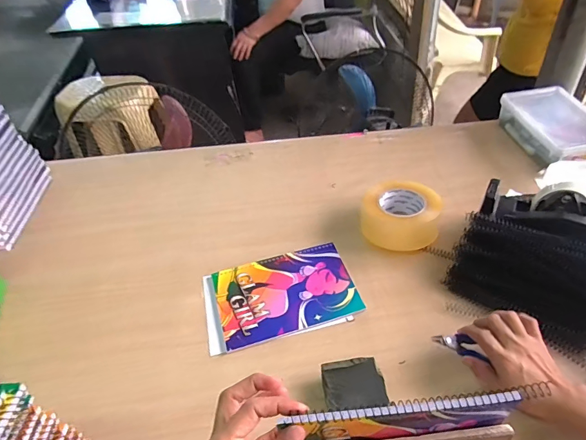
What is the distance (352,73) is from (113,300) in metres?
0.898

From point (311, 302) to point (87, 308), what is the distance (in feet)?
1.087

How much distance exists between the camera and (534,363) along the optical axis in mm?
405

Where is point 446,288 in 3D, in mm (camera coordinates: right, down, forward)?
(232, 104, 572)

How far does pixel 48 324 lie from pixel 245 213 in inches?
13.58

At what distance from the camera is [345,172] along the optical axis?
83.7 centimetres

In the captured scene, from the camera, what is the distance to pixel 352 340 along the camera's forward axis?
1.713 feet

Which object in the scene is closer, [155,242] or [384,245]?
[384,245]

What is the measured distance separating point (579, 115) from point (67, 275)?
1.046 meters

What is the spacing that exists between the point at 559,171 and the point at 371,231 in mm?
530

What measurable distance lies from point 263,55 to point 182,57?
509 mm

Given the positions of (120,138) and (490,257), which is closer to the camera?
(490,257)

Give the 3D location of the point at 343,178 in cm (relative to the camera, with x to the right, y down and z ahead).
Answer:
(10.6, -8.0, 82.3)

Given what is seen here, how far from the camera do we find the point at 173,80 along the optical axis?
2204 mm

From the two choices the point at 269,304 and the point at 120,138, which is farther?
the point at 120,138

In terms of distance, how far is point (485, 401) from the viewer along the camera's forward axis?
0.935 feet

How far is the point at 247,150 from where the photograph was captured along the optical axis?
0.924m

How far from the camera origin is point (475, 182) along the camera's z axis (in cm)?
78.1

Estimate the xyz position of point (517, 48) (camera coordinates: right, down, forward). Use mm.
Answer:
(820, -615, 1444)

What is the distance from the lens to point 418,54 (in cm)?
211.0

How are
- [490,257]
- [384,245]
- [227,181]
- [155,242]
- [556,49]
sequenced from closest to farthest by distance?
[490,257], [384,245], [155,242], [227,181], [556,49]

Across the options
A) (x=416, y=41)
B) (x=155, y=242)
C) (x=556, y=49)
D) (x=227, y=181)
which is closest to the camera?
(x=155, y=242)

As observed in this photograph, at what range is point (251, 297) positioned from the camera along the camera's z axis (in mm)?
601
